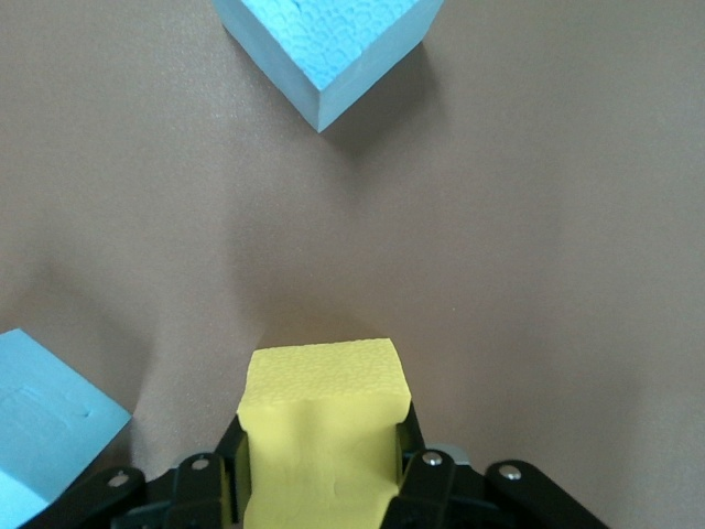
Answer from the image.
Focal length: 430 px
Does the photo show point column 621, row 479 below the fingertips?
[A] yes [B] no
[A]
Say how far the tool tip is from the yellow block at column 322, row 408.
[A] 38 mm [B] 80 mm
[A]
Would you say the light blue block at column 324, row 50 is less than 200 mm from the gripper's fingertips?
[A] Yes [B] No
[A]
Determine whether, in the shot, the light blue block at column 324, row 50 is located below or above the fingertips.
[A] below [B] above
[B]
